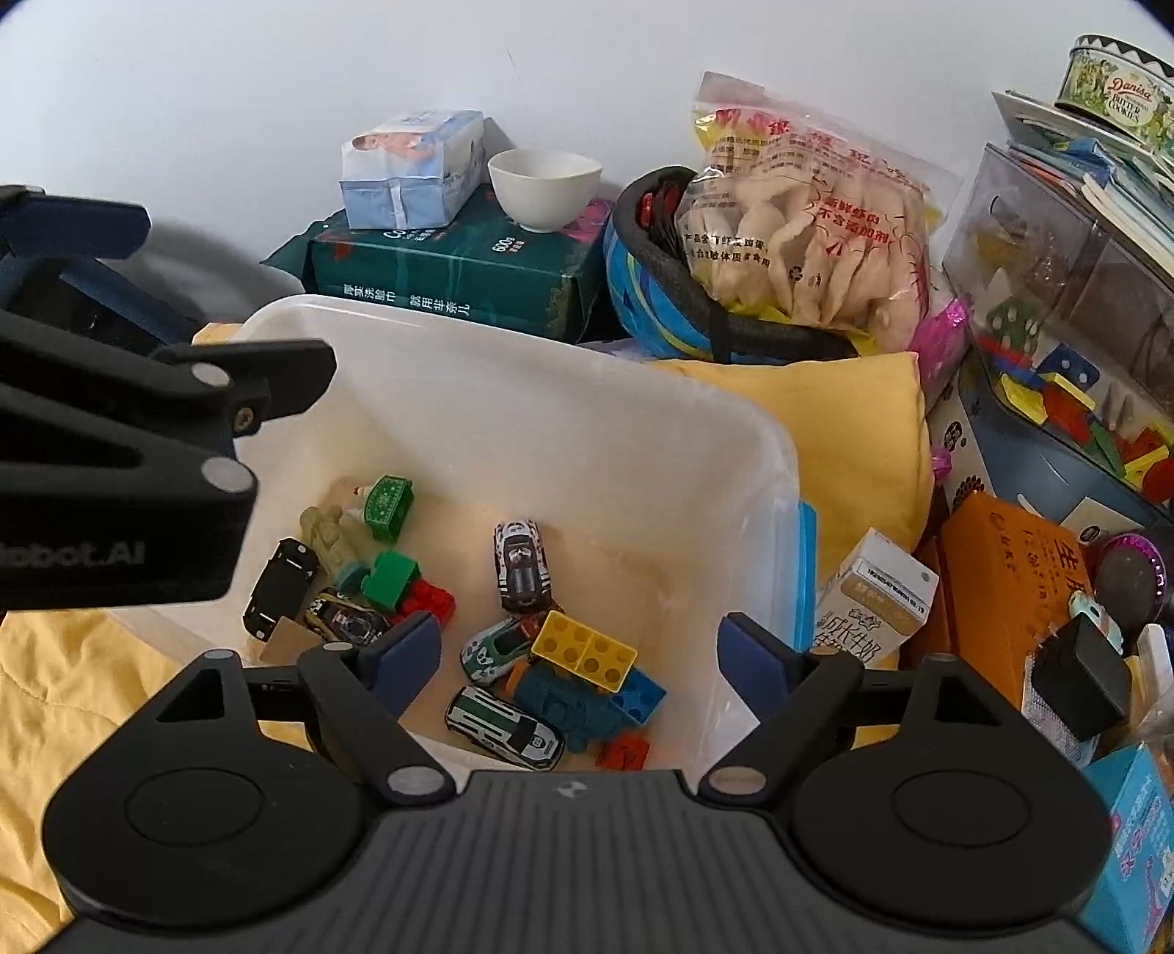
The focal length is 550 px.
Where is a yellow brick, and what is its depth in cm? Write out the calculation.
Location: (584, 650)
Edge pixels: (539, 631), (627, 674)
Span in the image = sqrt((627 - 539)^2 + (674 - 631)^2) = 98 px
True span: about 4.8 cm
Depth = focal length * true span / span in the image = 550 * 4.8 / 98 = 26.9 cm
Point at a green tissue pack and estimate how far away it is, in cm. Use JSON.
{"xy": [456, 279], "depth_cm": 42.4}
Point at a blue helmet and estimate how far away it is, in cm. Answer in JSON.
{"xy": [683, 309], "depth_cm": 39.3}
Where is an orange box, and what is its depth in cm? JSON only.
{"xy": [1006, 588], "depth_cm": 26.7}
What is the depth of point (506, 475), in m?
0.311
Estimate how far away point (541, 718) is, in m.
0.266
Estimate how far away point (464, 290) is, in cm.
42.9
